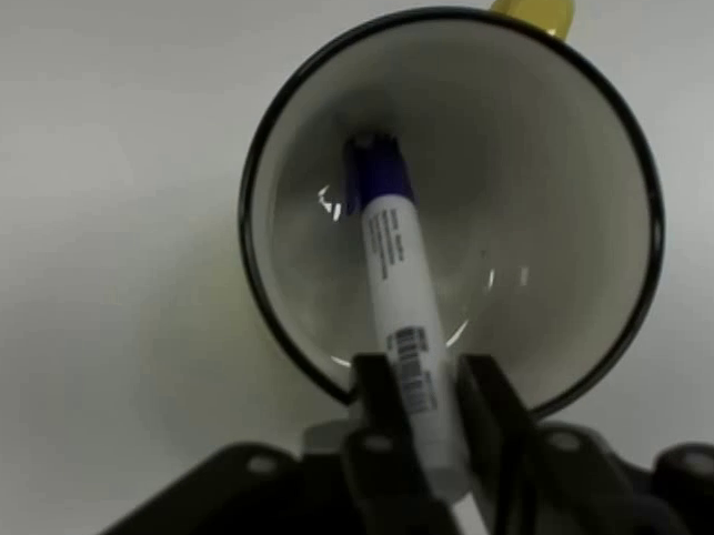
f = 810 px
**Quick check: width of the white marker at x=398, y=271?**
About 0.5 inches

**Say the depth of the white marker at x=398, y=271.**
About 7.4 inches

